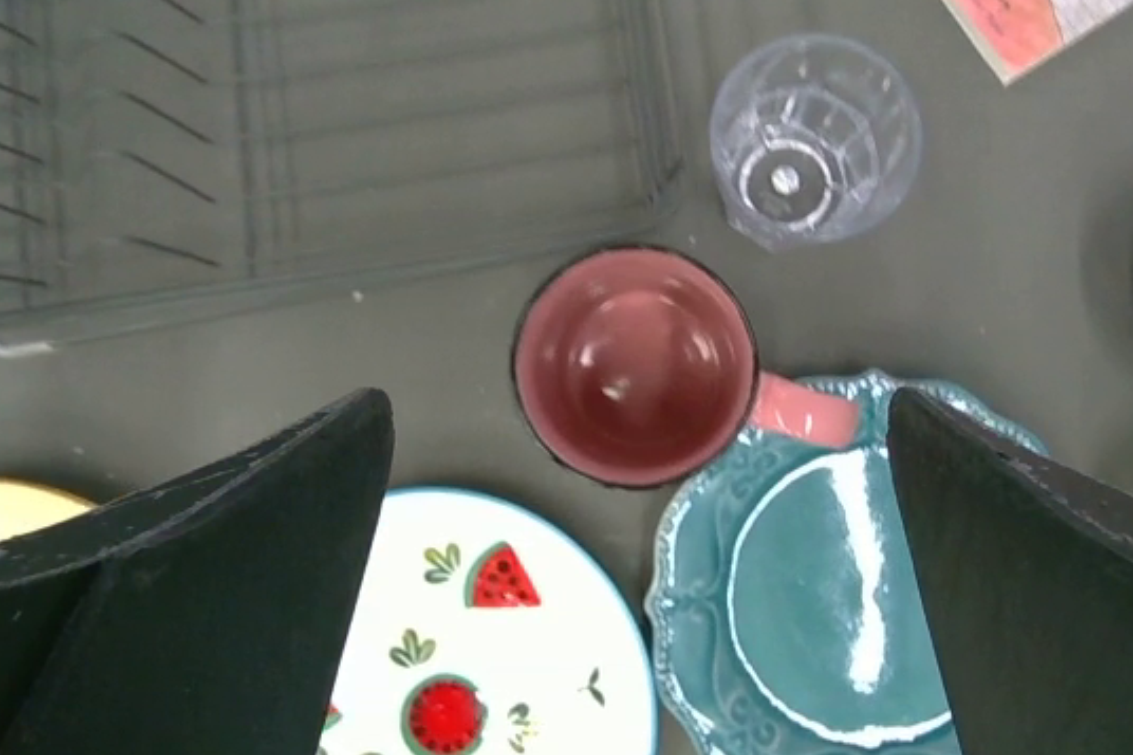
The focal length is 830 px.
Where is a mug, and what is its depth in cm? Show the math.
Location: (639, 379)
Edge pixels: (655, 247), (700, 467)
Span in pixels = sqrt((700 - 655)**2 + (467 - 247)**2) = 225 px
Actual span ~ 7.7 cm
Depth = focal length * actual span / span in pixels = 830 * 7.7 / 225 = 28.4 cm
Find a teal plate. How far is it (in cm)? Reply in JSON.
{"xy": [797, 675], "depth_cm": 38.0}
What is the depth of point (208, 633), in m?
0.087
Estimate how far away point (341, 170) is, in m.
0.417
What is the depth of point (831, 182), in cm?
40.8
